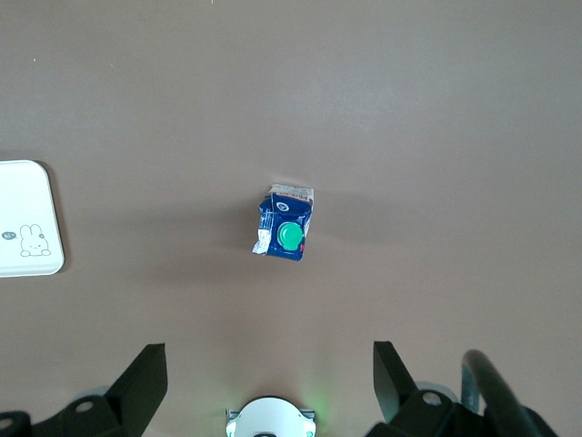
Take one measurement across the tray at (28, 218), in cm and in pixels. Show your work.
Physical size ≈ 22.4 cm
Opposite edges: (32, 160), (32, 275)
Size in pixels = 275 - 160 = 115 px
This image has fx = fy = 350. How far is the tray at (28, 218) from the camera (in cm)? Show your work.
Distance from the camera = focal length * physical size / size in pixels = 350 * 22.4 / 115 = 68.2 cm
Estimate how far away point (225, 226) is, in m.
0.657
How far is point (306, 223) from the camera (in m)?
0.465
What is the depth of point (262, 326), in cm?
69.7
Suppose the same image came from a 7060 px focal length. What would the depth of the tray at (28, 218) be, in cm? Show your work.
Distance from the camera = focal length * physical size / size in pixels = 7060 * 22.4 / 115 = 1375.2 cm
